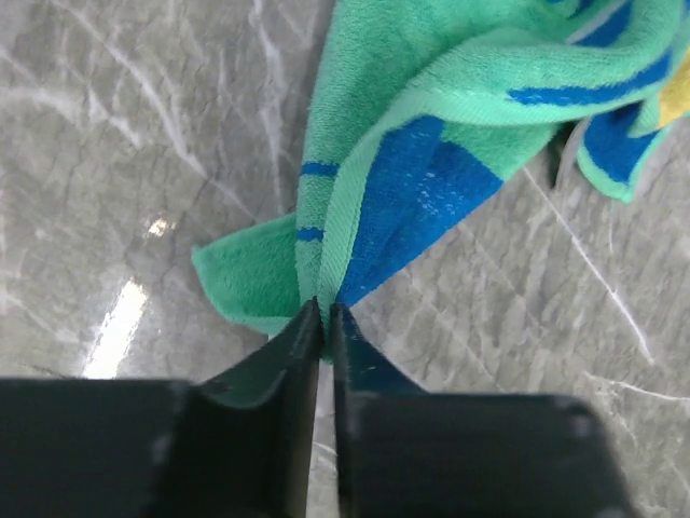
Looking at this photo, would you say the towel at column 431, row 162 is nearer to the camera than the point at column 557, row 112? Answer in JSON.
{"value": false}
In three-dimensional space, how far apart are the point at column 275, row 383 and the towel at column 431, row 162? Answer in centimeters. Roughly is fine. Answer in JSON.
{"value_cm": 11}
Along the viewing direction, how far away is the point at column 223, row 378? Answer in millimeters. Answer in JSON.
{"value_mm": 82}
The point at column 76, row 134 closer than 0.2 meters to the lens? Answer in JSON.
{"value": true}
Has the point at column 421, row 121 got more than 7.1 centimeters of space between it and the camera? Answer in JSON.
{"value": true}
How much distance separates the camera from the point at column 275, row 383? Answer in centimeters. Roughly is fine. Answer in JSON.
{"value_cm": 8}
